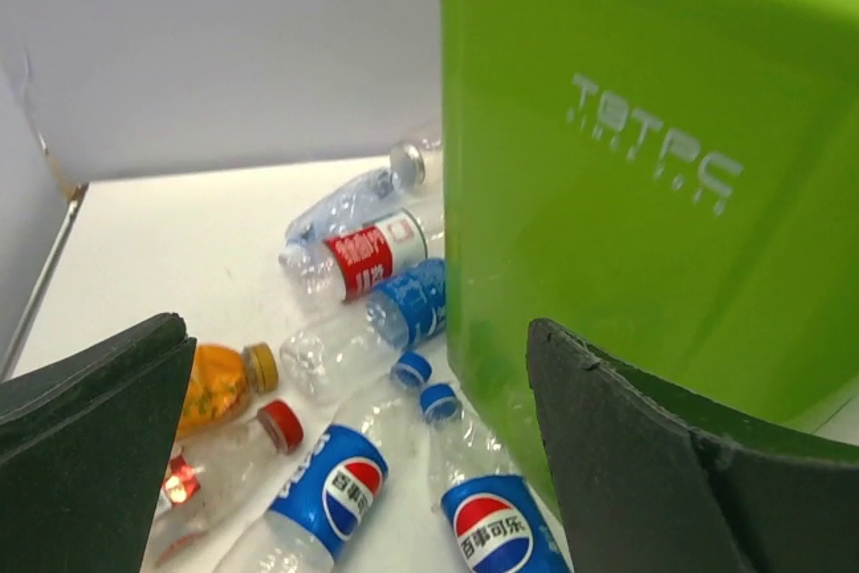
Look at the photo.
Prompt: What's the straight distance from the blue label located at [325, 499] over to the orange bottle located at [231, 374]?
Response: The straight-line distance between the blue label located at [325, 499] and the orange bottle located at [231, 374] is 0.139 meters.

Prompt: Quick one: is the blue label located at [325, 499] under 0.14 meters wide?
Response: Yes

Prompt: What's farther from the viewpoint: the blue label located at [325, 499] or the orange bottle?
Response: When the blue label located at [325, 499] and the orange bottle are compared by camera distance, the farther is the orange bottle.

